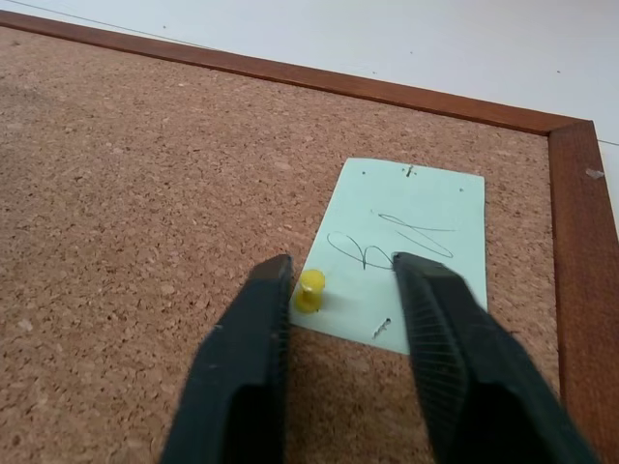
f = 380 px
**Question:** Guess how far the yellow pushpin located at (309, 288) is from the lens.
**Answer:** 0.091 m

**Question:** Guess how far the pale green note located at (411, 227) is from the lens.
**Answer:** 0.122 m

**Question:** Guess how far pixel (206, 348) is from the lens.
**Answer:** 0.064 m

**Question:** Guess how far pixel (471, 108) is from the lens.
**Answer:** 0.173 m

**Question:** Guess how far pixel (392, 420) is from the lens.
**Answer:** 0.083 m

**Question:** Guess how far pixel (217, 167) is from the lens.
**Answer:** 0.142 m

